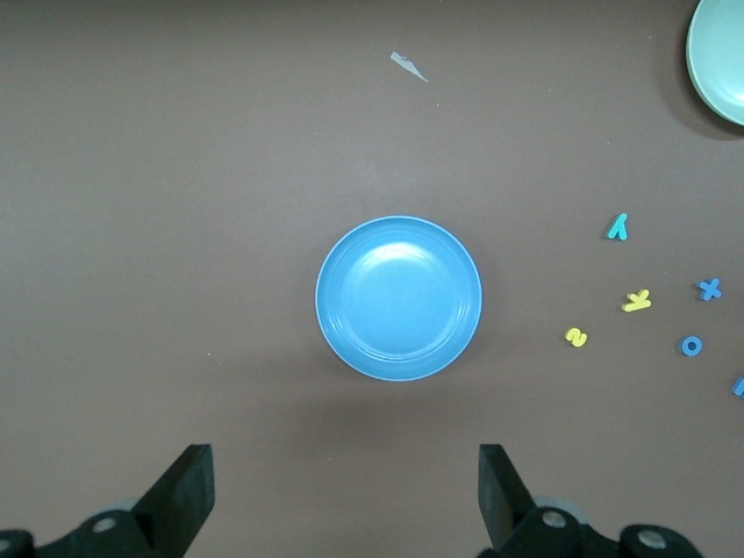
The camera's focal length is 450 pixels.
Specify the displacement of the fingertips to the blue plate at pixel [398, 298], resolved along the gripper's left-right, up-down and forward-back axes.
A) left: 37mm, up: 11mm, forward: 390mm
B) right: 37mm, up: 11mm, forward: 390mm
B) right: 37mm, up: 11mm, forward: 390mm
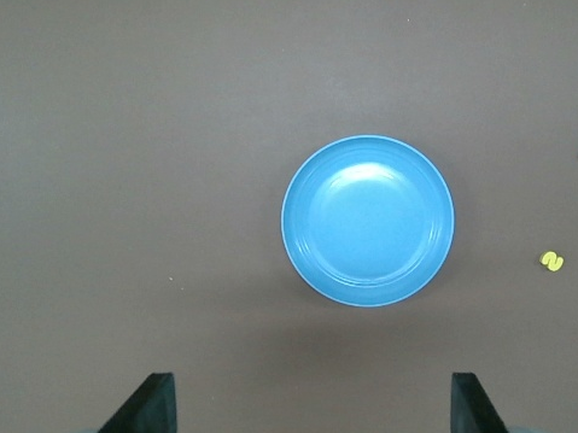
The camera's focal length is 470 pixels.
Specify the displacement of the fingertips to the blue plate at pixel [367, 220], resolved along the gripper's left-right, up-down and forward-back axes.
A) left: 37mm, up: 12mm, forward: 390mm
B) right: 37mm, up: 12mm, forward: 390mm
B) right: 37mm, up: 12mm, forward: 390mm
